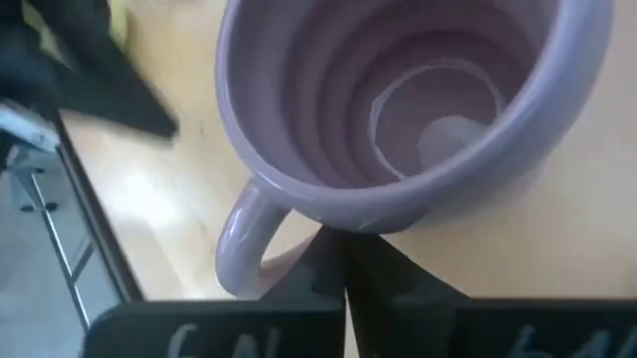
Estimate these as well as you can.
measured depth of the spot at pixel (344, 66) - 13.4 cm.
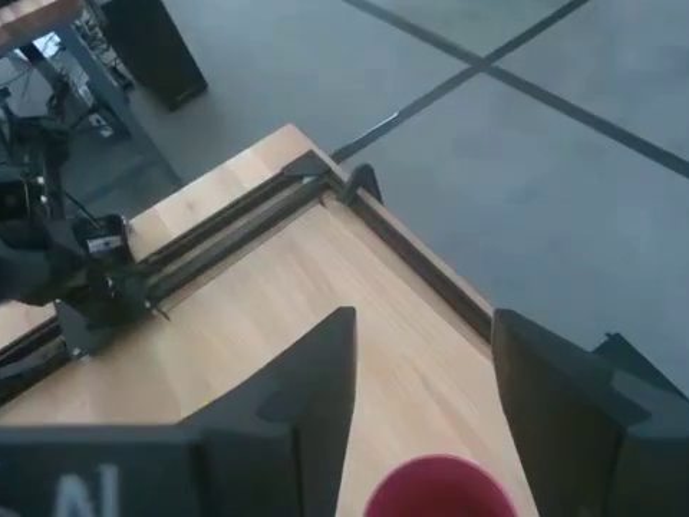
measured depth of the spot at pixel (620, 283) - 139.1 cm.
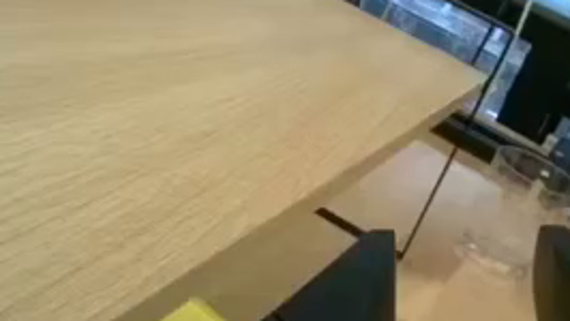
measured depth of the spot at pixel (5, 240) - 14.3 cm.
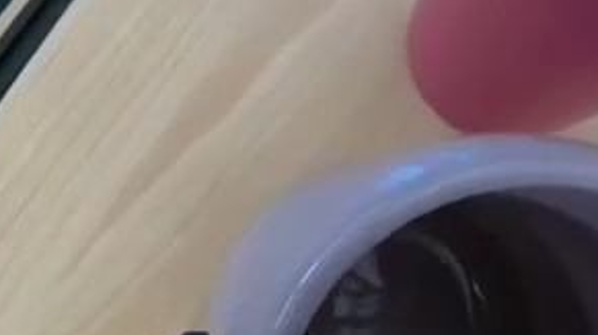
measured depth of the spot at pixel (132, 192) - 19.6 cm.
